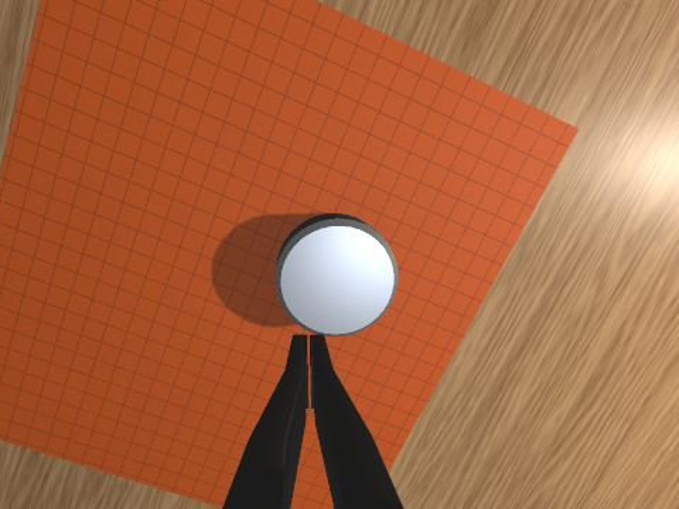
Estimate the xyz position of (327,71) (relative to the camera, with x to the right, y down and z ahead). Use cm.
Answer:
(-0.9, -12.4, 26.9)

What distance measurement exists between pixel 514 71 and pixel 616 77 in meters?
0.073

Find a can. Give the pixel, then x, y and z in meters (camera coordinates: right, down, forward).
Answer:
(335, 275), at (-0.004, 0.014, 0.268)

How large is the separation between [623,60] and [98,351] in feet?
1.439

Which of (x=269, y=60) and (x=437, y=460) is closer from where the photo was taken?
(x=269, y=60)

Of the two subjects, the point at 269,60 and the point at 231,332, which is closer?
the point at 269,60

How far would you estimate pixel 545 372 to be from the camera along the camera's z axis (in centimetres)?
34.8

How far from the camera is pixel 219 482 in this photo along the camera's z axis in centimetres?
33.9

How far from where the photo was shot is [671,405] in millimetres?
370

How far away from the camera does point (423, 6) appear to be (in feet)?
0.877

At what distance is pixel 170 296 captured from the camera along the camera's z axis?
0.962 feet

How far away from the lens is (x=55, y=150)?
0.259 m

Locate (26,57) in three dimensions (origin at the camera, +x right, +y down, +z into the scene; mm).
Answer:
(-207, -130, 243)

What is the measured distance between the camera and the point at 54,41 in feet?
0.797

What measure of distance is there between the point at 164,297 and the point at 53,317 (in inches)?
3.45

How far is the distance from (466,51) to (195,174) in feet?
0.669

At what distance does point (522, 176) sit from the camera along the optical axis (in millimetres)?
303
